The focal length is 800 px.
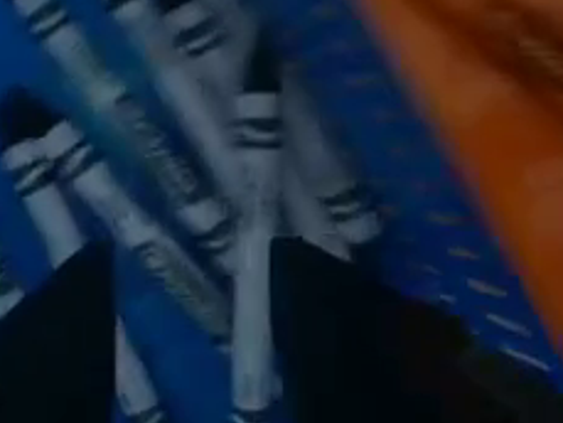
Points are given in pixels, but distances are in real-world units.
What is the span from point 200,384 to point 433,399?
0.420ft

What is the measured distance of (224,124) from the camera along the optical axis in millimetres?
175

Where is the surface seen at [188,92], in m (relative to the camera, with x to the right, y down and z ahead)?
(-0.021, -0.026, 0.174)

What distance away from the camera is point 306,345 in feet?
0.292

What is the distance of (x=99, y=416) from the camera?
0.254 feet

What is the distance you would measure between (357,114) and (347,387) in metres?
0.084

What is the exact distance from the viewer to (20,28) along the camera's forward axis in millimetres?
172

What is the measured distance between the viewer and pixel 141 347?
18.7 cm

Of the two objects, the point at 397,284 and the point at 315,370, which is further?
the point at 397,284

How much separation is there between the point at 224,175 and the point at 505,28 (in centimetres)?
6.8

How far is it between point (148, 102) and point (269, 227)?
3.9cm

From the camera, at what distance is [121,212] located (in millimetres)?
179

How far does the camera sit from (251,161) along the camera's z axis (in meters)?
0.174

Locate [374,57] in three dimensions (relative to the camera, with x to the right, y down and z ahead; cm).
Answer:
(1.4, -2.5, 13.0)

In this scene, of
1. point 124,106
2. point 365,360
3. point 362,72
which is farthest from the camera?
point 124,106

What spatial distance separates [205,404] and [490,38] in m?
0.104

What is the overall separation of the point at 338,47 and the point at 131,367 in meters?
0.087

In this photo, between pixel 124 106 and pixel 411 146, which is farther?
pixel 124 106

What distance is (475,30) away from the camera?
0.592 ft

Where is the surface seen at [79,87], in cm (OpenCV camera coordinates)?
(-4.6, -2.8, 17.5)

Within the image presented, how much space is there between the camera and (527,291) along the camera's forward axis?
0.441 feet

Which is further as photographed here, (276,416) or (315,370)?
(276,416)

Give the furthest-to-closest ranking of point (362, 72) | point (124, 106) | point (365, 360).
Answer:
point (124, 106) → point (362, 72) → point (365, 360)
